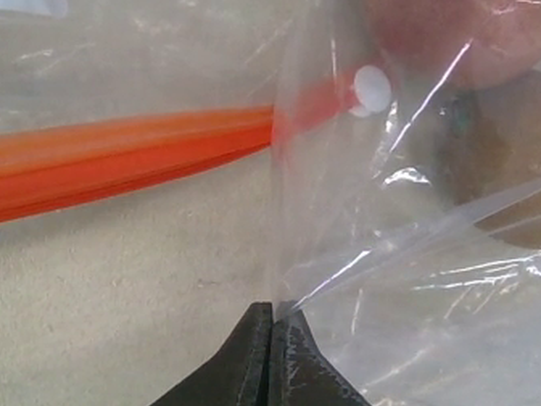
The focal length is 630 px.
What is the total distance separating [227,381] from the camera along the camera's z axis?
0.310 ft

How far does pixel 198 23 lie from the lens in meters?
0.19

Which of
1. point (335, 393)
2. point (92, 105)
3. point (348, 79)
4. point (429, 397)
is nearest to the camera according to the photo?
point (335, 393)

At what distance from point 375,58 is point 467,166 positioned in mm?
53

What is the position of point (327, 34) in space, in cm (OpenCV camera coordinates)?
(1.9, -5.5, 20.4)

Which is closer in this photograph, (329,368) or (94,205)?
(329,368)

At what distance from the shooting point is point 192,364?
0.708 ft

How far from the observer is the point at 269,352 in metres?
0.11

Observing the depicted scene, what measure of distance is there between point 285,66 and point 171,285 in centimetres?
8.0

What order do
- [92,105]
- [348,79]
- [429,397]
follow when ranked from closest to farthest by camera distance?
[92,105], [348,79], [429,397]

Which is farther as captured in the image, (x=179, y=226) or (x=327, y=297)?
(x=327, y=297)

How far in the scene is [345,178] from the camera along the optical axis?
0.22m

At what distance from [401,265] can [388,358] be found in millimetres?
40

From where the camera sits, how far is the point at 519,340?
0.885ft

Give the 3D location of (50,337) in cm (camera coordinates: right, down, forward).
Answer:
(-6.8, 4.2, 19.8)

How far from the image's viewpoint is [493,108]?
21.7 centimetres

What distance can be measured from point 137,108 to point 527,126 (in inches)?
5.40

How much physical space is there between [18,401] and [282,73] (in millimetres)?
133

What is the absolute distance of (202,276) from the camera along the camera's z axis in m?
0.21

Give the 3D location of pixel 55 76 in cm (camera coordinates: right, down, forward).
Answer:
(-6.1, -3.6, 18.2)

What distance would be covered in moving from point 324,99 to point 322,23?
0.02 m

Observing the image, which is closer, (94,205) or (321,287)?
(94,205)

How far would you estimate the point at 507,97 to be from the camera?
217 millimetres
